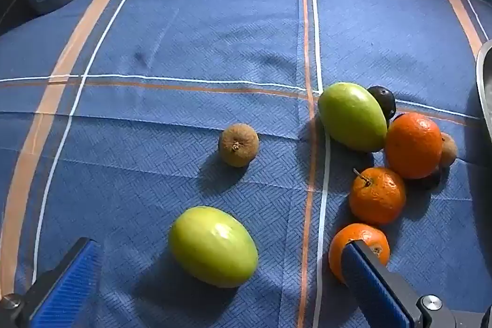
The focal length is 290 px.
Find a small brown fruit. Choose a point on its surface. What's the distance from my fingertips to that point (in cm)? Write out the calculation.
Where the fingertips would meet: pixel (217, 230), depth: about 13.1 cm
Small brown fruit: pixel (238, 145), depth: about 17.3 cm
Forward = object depth - fingertip depth = 17.3 - 13.1 = 4.2 cm
Right of the fingertips: about 1.3 cm
Down from the fingertips: about -4.0 cm
Straight-line distance = sqrt(forward^2 + right^2 + down^2) = sqrt(4.2^2 + 1.3^2 + (-4.0)^2) = 5.9 cm
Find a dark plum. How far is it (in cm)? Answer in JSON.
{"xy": [384, 102], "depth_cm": 17.7}
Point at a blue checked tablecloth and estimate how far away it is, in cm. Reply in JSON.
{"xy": [167, 36], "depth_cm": 24.1}
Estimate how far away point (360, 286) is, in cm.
8.6
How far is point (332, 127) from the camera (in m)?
0.175
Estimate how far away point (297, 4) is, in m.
0.244
